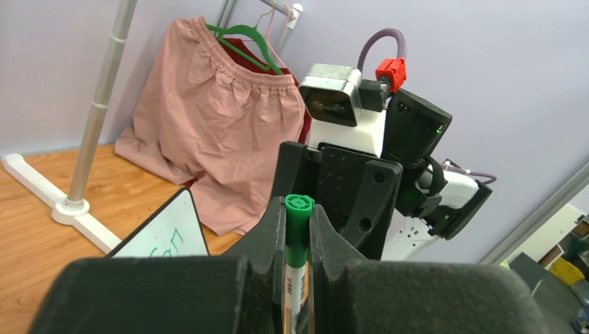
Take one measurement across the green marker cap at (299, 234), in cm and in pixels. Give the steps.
Physical size ≈ 3.2 cm
Opposite edges: (299, 195), (299, 267)
Apparent size = 267 - 195 = 72 px
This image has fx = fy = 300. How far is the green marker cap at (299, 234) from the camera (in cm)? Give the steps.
Depth = focal length · physical size / apparent size = 300 · 3.2 / 72 = 13.3 cm
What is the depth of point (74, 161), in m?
0.719
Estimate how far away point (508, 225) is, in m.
0.741
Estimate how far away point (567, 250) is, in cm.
419.6
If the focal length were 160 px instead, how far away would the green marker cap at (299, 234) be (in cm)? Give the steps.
Depth = focal length · physical size / apparent size = 160 · 3.2 / 72 = 7.1 cm
